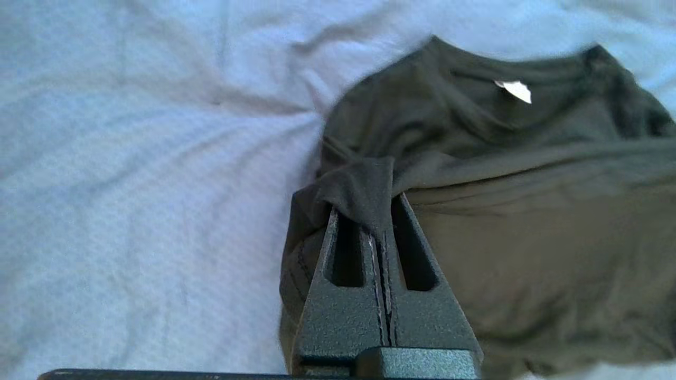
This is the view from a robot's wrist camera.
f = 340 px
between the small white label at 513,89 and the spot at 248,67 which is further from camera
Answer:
small white label at 513,89
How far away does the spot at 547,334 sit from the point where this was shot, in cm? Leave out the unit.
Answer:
31.7
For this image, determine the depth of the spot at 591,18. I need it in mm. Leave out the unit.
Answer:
351
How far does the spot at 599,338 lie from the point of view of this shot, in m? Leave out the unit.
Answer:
0.326
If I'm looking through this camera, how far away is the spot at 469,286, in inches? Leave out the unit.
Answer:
12.0
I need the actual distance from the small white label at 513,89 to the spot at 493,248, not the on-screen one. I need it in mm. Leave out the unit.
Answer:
149
